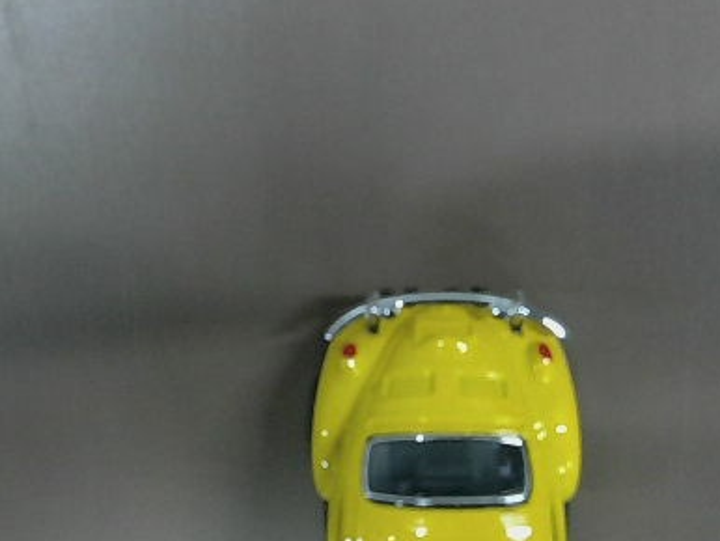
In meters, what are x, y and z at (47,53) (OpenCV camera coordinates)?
(-0.056, -0.039, 0.160)

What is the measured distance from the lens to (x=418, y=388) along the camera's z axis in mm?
139

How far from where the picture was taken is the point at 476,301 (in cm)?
15.5

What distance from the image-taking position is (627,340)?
161mm

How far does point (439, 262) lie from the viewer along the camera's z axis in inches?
6.27

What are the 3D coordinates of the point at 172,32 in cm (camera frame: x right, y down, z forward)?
(-3.3, -4.2, 15.6)

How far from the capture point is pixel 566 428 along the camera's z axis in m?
0.14

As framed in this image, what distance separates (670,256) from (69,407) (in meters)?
0.12

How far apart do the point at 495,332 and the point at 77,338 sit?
0.08m

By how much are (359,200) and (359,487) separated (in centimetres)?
5.2

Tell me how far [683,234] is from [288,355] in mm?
77

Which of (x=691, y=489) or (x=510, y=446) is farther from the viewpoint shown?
(x=691, y=489)

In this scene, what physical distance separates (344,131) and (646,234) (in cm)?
5.8

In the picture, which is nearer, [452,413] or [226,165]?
[452,413]

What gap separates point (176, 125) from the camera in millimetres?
159

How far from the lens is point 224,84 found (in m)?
0.16

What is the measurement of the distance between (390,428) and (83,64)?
0.09 meters

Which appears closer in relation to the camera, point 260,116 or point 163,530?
point 260,116

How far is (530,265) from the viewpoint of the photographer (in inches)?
6.26

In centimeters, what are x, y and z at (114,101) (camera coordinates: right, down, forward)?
(-4.4, -3.1, 16.0)

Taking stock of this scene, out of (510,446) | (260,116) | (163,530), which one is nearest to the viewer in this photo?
(510,446)

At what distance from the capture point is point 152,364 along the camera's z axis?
0.17m

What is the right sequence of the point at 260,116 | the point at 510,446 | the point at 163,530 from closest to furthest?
the point at 510,446 → the point at 260,116 → the point at 163,530
